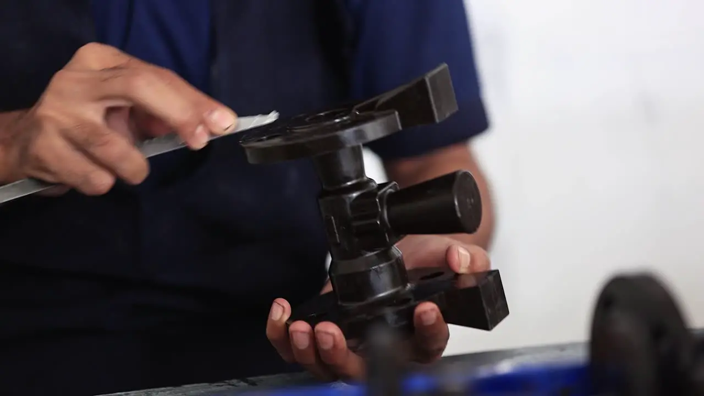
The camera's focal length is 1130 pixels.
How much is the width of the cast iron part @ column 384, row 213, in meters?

0.148

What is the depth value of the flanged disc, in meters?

0.698

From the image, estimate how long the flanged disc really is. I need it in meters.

0.098

